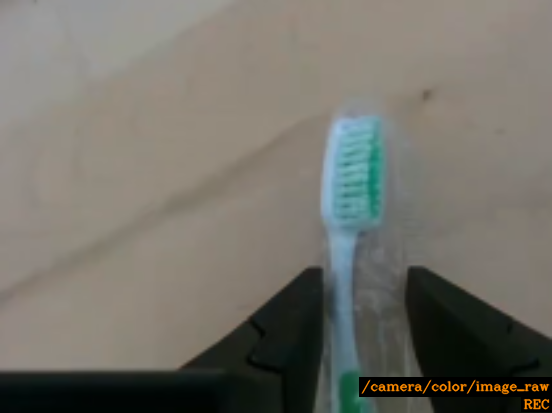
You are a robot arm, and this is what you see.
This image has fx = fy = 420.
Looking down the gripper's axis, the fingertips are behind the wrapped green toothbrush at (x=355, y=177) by 5 millimeters.
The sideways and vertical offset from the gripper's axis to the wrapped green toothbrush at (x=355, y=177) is 2 millimeters left and 27 millimeters up.
